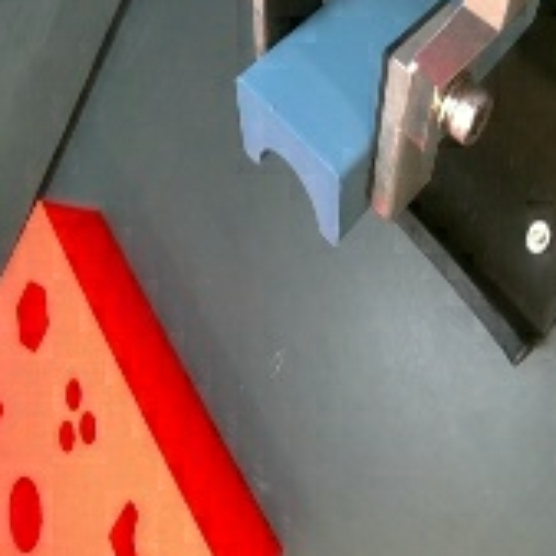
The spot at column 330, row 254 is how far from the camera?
29.1 centimetres
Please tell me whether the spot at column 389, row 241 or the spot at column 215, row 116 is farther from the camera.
The spot at column 215, row 116
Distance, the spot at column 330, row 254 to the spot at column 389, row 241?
3.5 centimetres
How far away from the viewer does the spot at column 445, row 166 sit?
25.0 centimetres
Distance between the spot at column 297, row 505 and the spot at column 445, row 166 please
16.3 centimetres
